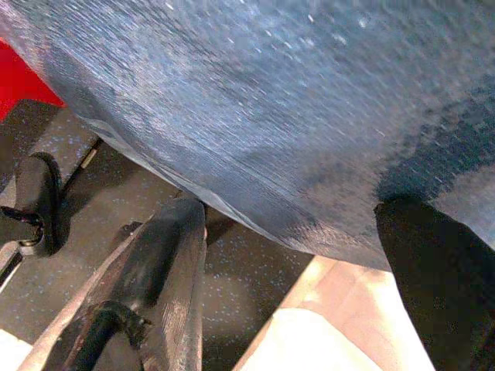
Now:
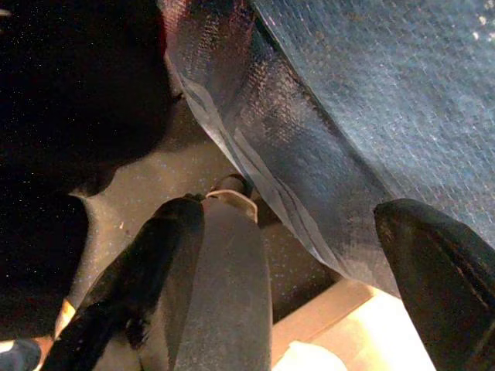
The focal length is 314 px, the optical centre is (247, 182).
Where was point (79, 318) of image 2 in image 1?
on the gripper
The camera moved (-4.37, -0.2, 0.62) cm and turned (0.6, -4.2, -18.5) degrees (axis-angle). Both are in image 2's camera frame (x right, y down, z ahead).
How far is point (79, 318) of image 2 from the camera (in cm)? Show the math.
In image 1: it moves with the camera, so can't triangulate
Depth ≈ 5.6 cm
